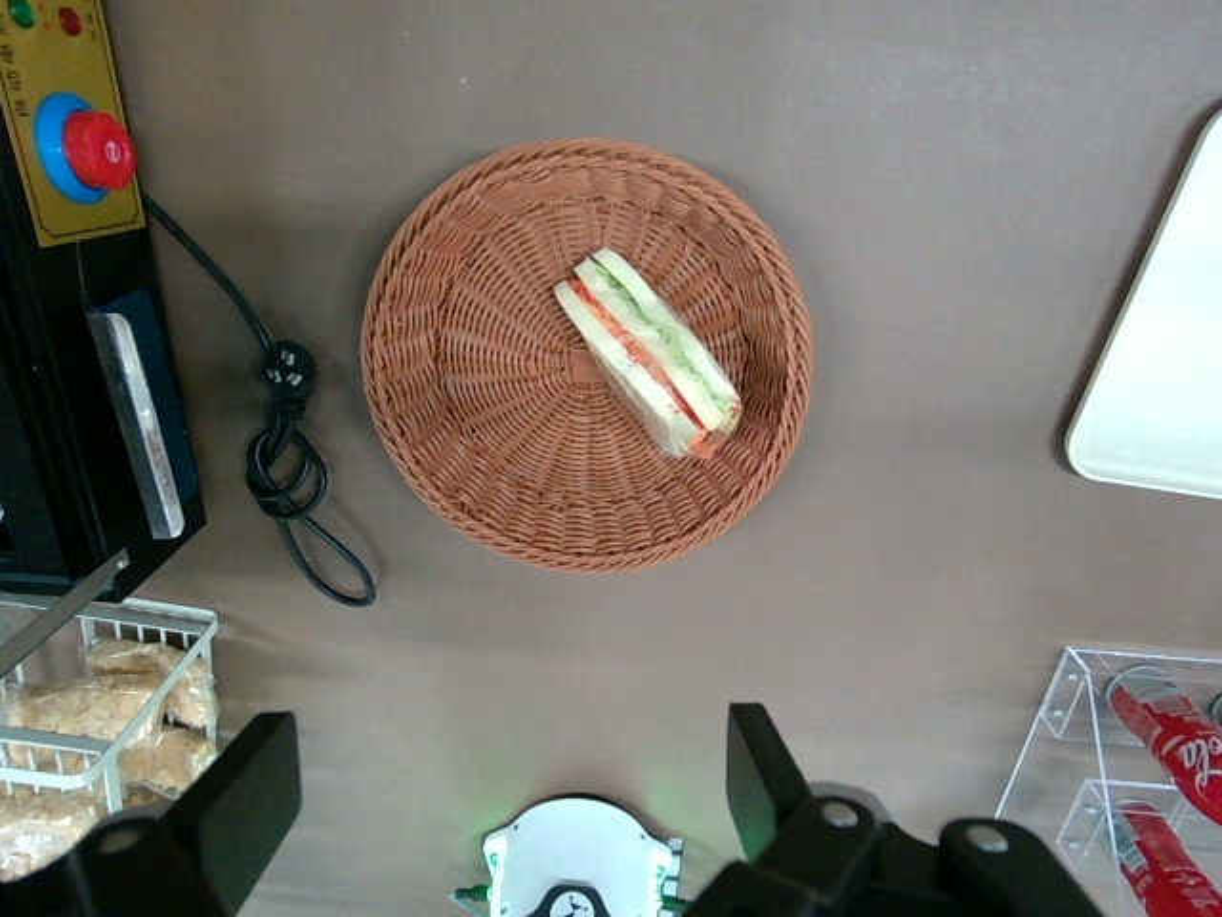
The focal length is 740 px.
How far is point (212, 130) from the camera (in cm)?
47.6
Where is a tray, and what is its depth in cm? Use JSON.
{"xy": [1161, 383], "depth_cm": 52.8}
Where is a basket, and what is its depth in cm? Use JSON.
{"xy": [478, 442], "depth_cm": 54.8}
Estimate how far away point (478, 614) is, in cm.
63.2
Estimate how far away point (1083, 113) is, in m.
0.46
